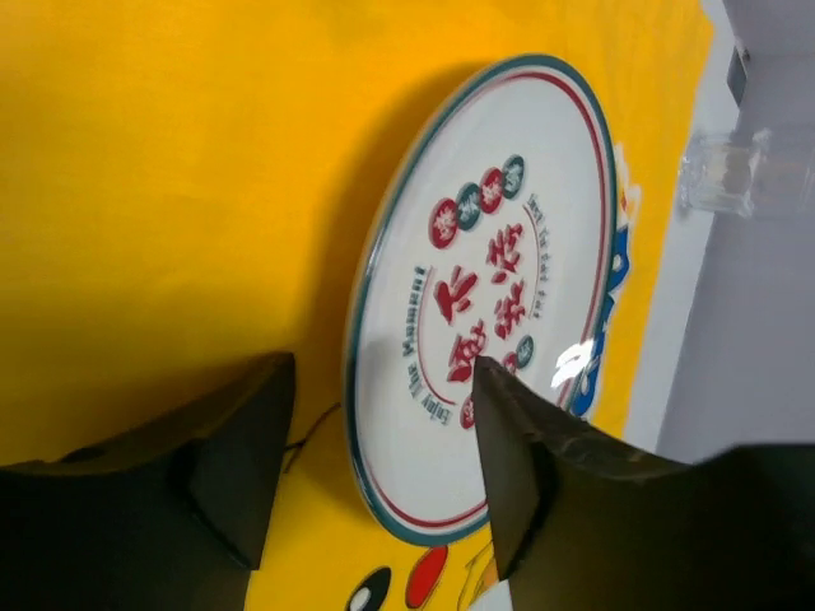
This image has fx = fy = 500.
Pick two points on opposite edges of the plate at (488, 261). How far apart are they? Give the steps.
Real span ≈ 18.7 cm
Edge pixels: (427, 545), (534, 56)
Span in pixels = √((534 − 427)² + (545 − 56)²) = 501 px
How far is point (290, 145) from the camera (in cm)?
13.1
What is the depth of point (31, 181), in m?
0.09
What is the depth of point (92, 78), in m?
0.10
